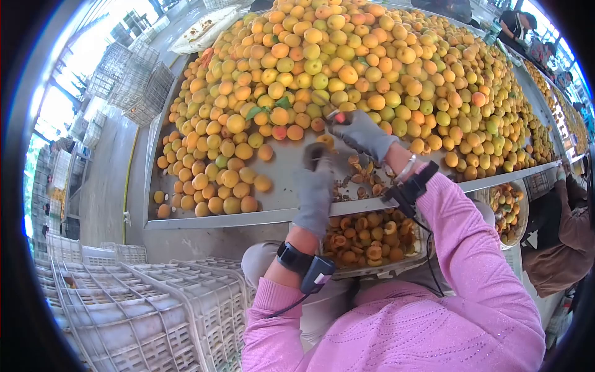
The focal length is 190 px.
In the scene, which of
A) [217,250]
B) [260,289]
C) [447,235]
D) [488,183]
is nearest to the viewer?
[447,235]

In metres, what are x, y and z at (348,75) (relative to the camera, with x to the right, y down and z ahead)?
(0.084, -0.268, 0.395)

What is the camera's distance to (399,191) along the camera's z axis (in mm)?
321

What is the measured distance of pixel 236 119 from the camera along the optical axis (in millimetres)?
431

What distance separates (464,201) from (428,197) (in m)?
0.065

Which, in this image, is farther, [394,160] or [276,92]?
[276,92]

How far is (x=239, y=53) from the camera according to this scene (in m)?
0.416

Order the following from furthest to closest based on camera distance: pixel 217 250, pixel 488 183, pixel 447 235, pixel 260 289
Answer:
pixel 217 250 → pixel 488 183 → pixel 260 289 → pixel 447 235

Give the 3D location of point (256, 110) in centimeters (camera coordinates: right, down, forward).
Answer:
(-14.1, -19.2, 43.0)

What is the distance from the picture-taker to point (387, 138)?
30.7 centimetres

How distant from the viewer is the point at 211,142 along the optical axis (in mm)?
431

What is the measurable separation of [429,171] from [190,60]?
3.305 feet

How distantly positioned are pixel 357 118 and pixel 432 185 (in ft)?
0.605

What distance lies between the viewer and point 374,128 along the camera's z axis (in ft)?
1.045

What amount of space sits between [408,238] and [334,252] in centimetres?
29.2

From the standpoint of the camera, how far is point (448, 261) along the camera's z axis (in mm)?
233

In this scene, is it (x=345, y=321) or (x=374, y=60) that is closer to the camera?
(x=345, y=321)

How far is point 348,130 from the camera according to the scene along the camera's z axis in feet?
1.119

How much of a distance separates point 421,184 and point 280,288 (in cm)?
28.8

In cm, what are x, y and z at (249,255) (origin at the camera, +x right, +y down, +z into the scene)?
(-12.8, 13.7, 35.0)

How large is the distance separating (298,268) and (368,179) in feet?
0.835

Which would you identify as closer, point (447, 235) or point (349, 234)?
point (447, 235)

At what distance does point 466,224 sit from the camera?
216mm
